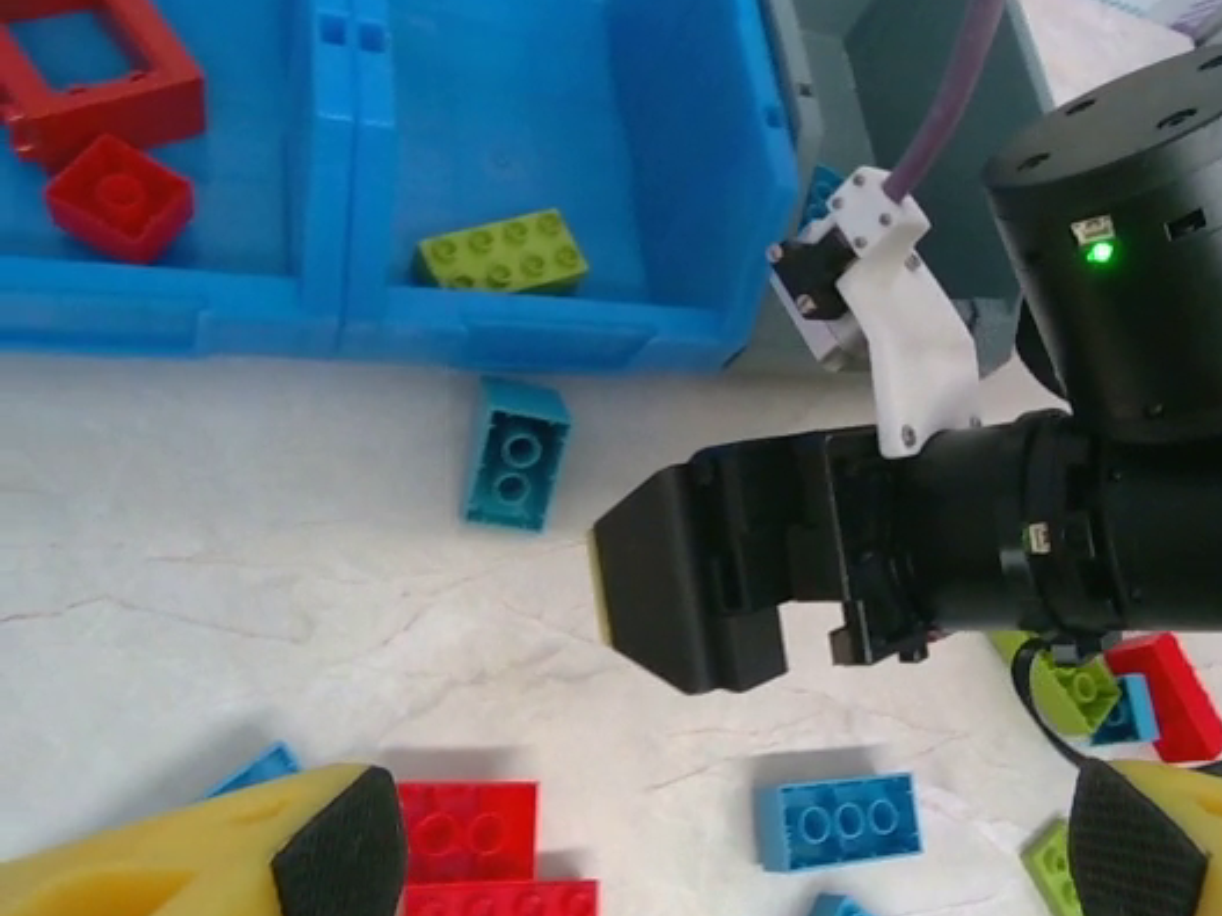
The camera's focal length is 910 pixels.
For the blue brick near x=847, y=819 versus the lime brick near x=504, y=251 in the camera frame, the vertical direction is down.
The blue brick near x=847, y=819 sits, compared with the small red brick near x=117, y=198, to the right in the photo.
Carrying the lime brick near x=504, y=251 to the blue brick near x=847, y=819 means a horizontal move to the right in the frame.
The vertical direction in the picture that takes the blue brick near x=847, y=819 to the small red brick near x=117, y=198 is up.
